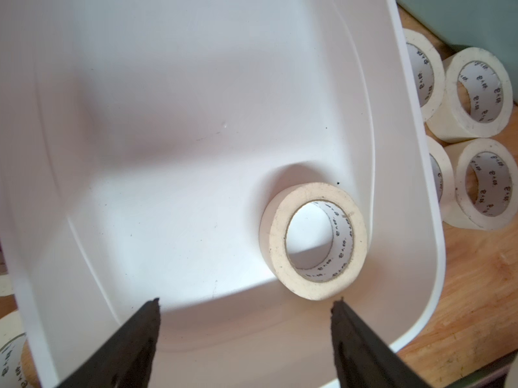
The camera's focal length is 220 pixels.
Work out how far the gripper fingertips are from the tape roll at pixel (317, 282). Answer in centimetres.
Roughly 15.6 centimetres.

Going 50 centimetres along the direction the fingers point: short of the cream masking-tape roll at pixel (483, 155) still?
no

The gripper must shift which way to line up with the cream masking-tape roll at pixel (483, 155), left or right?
Should be right.

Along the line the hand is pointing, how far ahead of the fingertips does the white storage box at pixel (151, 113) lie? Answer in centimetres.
Still 18.1 centimetres.

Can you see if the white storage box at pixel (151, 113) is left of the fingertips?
yes

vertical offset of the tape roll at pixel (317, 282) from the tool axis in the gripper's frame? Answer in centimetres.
It's 9.4 centimetres down.

